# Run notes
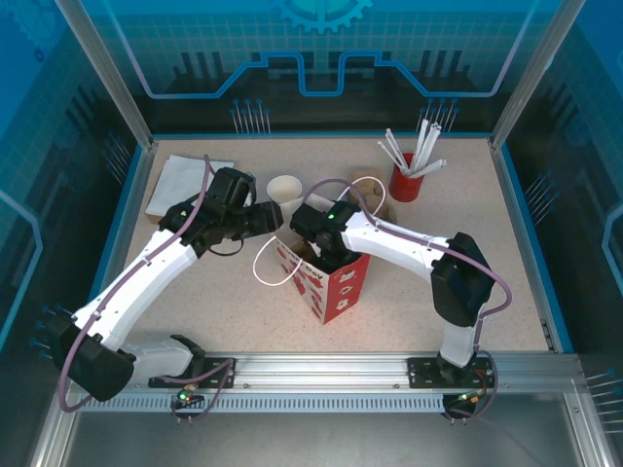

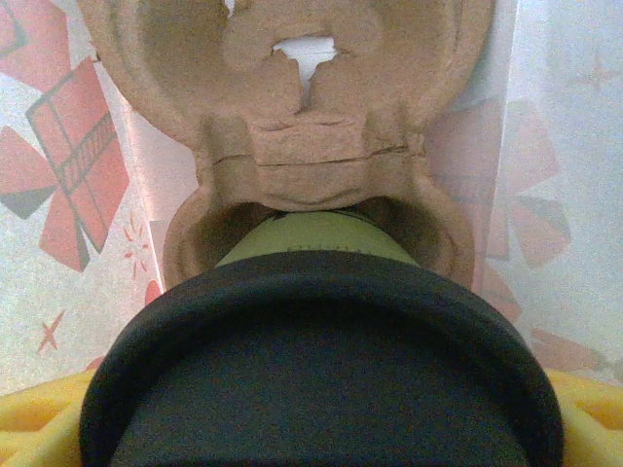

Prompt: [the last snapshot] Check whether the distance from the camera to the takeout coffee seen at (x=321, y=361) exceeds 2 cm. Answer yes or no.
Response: Yes.

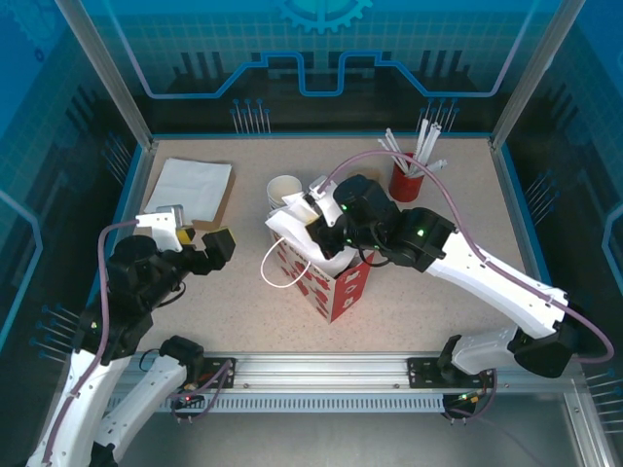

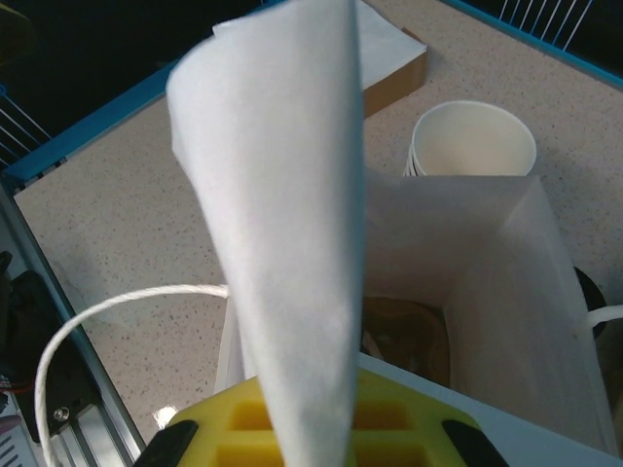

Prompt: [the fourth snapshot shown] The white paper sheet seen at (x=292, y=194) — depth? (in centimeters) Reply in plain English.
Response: The range from the camera to the white paper sheet seen at (x=292, y=194) is 4.5 cm.

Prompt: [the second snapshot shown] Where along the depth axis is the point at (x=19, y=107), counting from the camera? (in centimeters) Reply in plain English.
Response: The depth of the point at (x=19, y=107) is 8.4 cm.

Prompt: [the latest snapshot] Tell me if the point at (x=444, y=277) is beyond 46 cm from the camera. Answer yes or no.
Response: No.

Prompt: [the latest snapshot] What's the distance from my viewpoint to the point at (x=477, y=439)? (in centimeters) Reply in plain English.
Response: Measured from the camera, the point at (x=477, y=439) is 5.6 cm away.

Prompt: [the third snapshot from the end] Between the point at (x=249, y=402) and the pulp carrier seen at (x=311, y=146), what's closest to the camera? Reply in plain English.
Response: Between the point at (x=249, y=402) and the pulp carrier seen at (x=311, y=146), the one that comes first in depth is the point at (x=249, y=402).

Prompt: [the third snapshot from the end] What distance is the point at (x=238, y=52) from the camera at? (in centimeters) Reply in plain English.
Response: The camera sees the point at (x=238, y=52) at a depth of 12.0 cm.

